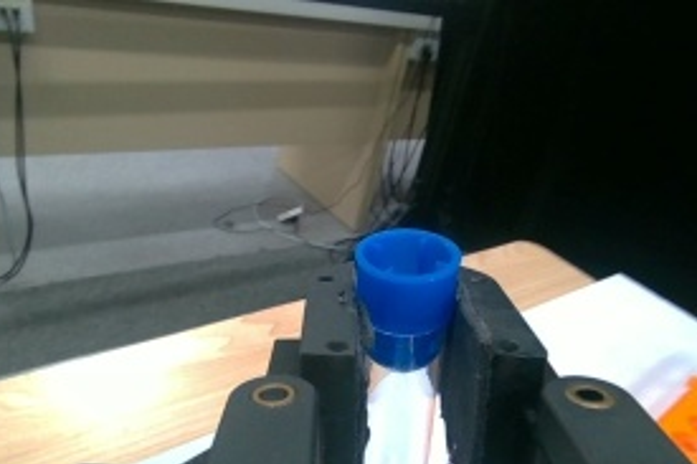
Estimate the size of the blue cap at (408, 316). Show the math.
Real span ≈ 2.5 cm
Edge pixels: (408, 229), (408, 368)
Apparent span = 368 - 229 = 139 px
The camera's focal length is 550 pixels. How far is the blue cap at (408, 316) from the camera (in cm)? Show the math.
Distance = focal length · real span / apparent span = 550 · 2.5 / 139 = 9.9 cm
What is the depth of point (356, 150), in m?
1.818
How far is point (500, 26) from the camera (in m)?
1.207
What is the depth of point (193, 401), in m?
0.323
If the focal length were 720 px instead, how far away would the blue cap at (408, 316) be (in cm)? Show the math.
Distance = focal length · real span / apparent span = 720 · 2.5 / 139 = 12.9 cm
